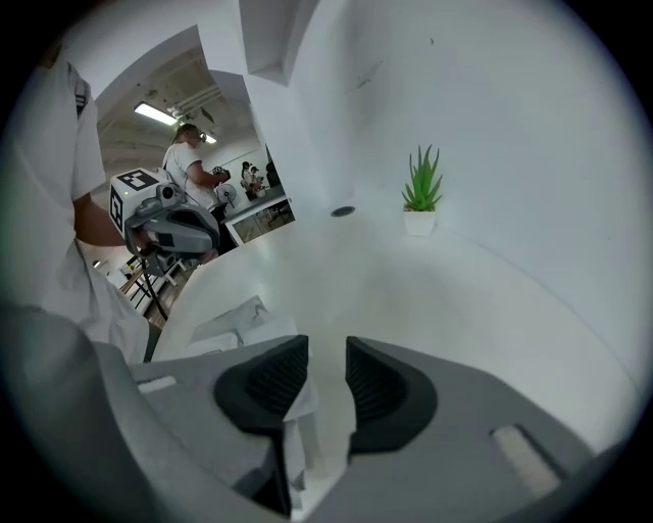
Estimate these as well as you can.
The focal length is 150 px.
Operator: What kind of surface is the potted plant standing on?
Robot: It is standing on a smooth white tabletop next to a white wall.
Operator: Estimate the real-world distance between pixel 421,239 and pixel 302,337. Tell me briefly.
Robot: Around 0.225m, point to point.
Operator: How far back from the lens is the point located at 240,321? Tell me briefly.
Robot: Somewhere near 0.148m.
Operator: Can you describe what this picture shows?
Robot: A wide-angle view past two black gripper fingers shows a white table with a small green potted plant, a person in a white shirt holding a device with black-and-white square markers at the left, and other people in the room behind.
Operator: What's the depth of pixel 421,239 in this frame? Tell me briefly.
Robot: Roughly 0.221m.
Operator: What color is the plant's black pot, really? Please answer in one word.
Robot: White
